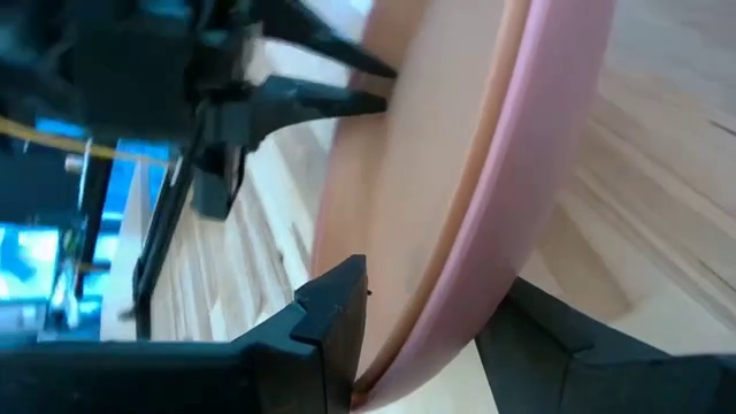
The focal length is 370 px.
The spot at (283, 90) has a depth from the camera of 20.0 centimeters.
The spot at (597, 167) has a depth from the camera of 12.9 centimeters.
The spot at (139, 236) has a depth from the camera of 91.8 centimeters.
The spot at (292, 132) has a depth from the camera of 31.3 centimeters.
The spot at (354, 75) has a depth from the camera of 21.8 centimeters.
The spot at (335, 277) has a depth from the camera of 8.9 centimeters.
